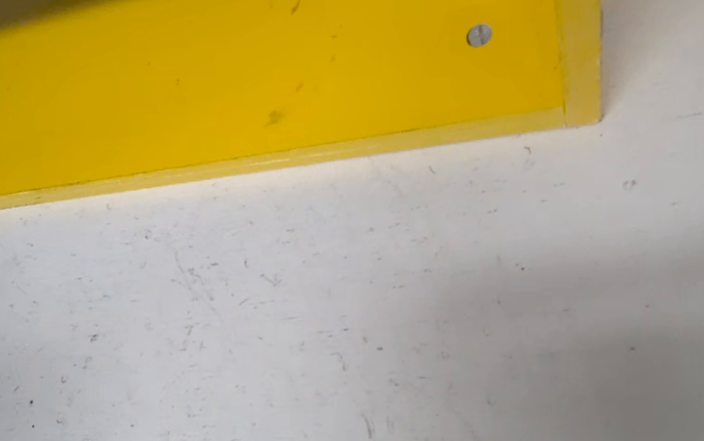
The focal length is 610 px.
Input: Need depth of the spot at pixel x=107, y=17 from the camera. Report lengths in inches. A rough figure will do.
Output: It's about 13 in away.
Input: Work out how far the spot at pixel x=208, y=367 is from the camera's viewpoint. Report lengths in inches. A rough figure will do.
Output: I'd say 10 in.
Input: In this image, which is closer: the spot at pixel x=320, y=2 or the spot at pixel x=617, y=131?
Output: The spot at pixel x=617, y=131 is closest.
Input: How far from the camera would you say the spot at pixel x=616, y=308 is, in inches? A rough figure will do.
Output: It's roughly 8 in from the lens.
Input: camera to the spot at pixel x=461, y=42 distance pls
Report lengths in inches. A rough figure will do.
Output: Approximately 10 in.
